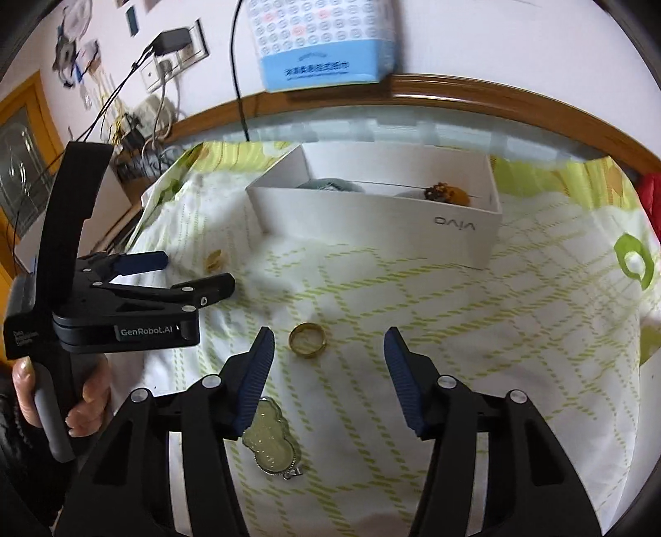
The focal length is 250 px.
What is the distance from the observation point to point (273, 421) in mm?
111

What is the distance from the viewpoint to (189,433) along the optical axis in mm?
50

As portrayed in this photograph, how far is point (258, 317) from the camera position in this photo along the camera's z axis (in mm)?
158

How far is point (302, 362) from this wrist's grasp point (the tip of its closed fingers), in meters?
0.02

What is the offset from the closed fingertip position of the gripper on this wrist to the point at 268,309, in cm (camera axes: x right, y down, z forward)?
(-4.0, -1.1, 3.2)

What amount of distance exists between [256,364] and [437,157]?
0.688 ft

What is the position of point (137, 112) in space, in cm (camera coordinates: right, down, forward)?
(-45.9, -38.0, 38.8)

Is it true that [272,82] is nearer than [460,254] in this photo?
No

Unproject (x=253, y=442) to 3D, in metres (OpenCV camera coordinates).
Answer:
(-0.038, 0.088, 0.104)

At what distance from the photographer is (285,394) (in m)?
0.12

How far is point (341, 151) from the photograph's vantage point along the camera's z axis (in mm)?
229

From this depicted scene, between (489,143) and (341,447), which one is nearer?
(341,447)

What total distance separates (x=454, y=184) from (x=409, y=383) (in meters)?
0.19

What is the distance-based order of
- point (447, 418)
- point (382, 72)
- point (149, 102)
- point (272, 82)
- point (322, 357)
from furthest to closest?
point (149, 102), point (272, 82), point (382, 72), point (322, 357), point (447, 418)

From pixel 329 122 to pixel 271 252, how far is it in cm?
24.8

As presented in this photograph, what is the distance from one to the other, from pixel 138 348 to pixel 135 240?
272 mm

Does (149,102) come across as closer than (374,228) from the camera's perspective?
No

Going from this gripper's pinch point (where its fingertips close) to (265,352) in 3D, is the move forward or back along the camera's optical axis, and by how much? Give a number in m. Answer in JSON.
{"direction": "back", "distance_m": 0.029}

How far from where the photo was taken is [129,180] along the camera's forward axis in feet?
2.14

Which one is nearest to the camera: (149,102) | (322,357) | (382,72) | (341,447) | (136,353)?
(341,447)

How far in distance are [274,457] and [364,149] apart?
246 millimetres

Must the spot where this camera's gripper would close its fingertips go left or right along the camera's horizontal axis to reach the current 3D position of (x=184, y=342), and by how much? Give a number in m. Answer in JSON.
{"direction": "left", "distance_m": 0.071}

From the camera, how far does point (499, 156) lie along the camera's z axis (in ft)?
0.79

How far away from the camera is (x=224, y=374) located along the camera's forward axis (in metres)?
0.08

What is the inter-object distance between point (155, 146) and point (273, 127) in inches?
12.95

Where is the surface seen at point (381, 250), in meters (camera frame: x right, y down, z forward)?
(0.037, -0.014, 0.176)

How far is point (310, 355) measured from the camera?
0.13m
